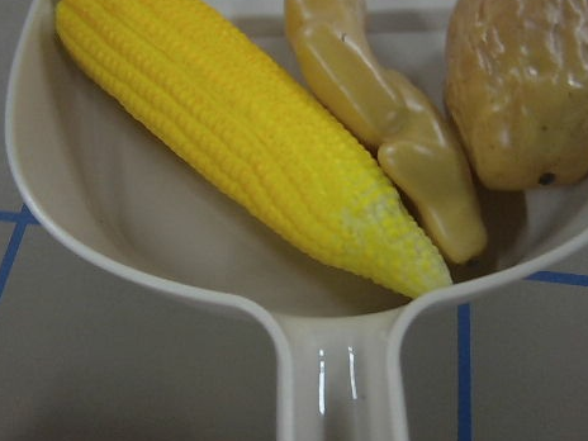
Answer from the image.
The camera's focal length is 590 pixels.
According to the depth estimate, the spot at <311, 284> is 19.1 centimetres from the camera.
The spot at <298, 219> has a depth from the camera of 17.6 centimetres.
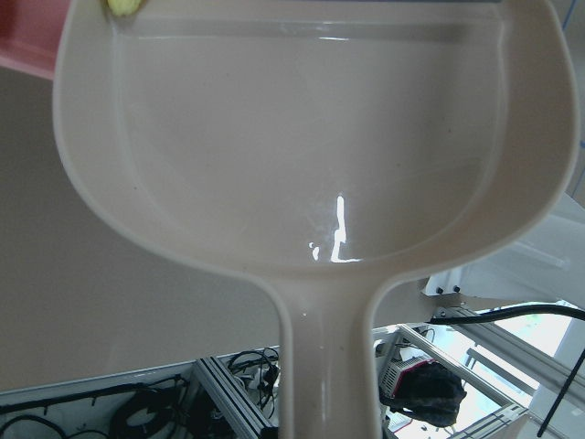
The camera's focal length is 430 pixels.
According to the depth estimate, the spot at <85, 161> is 16.9 centimetres from the camera.
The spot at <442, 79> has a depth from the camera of 21.6 centimetres.
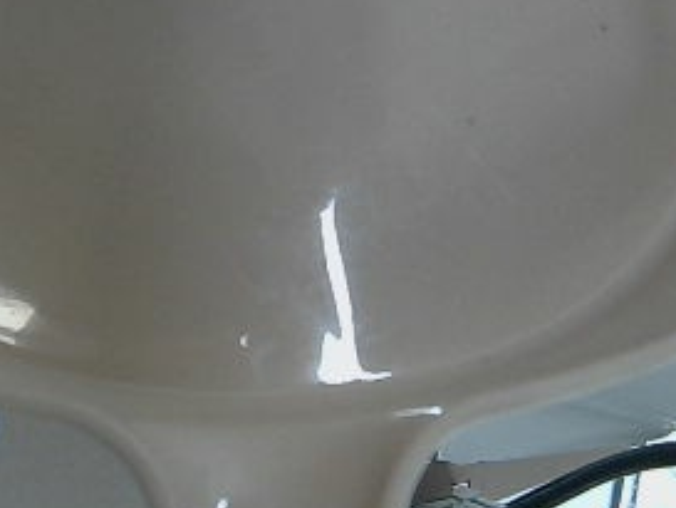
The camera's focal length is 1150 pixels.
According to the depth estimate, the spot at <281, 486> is 14.0 centimetres from the camera.
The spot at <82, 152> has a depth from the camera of 20.8 centimetres.
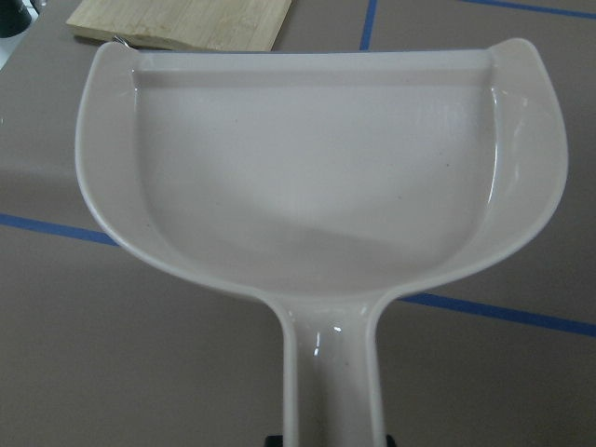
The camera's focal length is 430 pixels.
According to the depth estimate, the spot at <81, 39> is 50.4 centimetres from the camera.
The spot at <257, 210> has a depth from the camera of 22.3 centimetres.
